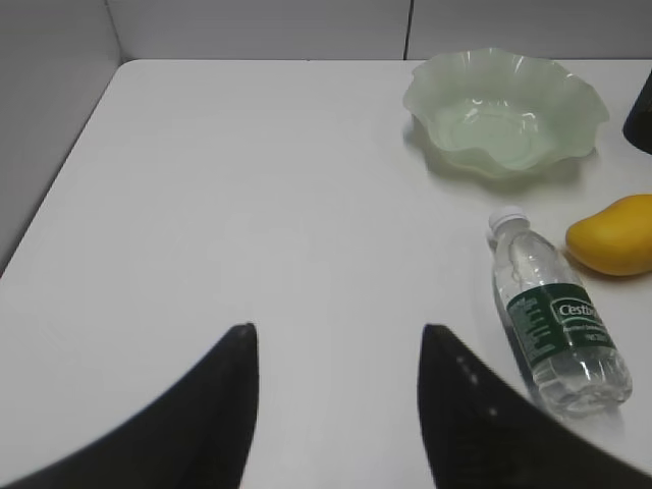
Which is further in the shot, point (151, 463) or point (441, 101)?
point (441, 101)

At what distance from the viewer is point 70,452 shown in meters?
0.34

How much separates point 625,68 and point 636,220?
0.36 meters

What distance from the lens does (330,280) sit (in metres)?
0.43

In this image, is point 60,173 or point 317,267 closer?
point 317,267

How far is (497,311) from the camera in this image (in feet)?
1.36

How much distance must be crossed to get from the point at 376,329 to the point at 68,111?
41.4 centimetres

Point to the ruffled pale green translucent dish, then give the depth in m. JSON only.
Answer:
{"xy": [499, 107], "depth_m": 0.610}

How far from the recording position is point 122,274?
1.435 feet

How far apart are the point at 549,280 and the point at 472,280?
0.07 metres

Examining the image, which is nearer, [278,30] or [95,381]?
[95,381]

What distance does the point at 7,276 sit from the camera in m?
0.44

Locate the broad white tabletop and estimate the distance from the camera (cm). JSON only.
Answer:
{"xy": [255, 182], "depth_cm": 52.2}

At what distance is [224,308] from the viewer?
1.359 feet

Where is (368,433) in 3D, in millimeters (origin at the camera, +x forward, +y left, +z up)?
(345, -29, -142)

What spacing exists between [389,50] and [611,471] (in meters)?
0.69

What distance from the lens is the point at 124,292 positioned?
16.69 inches

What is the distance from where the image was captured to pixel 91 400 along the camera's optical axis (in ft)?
1.18

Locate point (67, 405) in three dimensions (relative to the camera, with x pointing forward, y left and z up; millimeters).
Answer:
(357, 182, -127)
